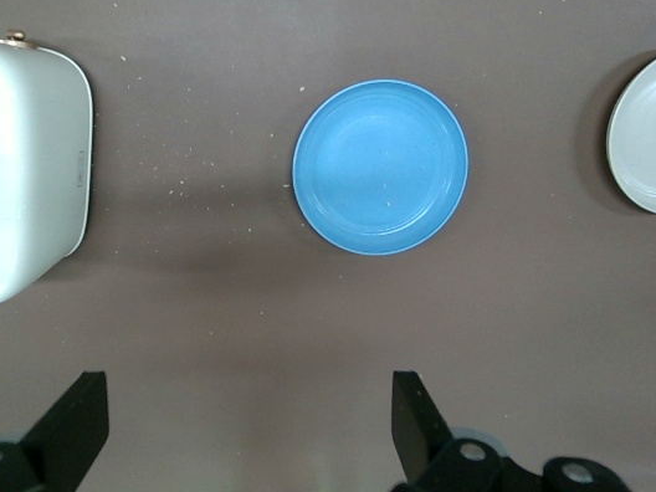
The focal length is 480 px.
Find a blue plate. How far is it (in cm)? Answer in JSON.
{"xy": [382, 157], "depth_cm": 55.3}
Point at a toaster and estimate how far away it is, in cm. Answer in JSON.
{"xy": [14, 93], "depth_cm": 37.2}
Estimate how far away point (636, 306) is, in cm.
62.1
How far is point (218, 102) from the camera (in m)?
0.535
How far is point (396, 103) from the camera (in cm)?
53.7
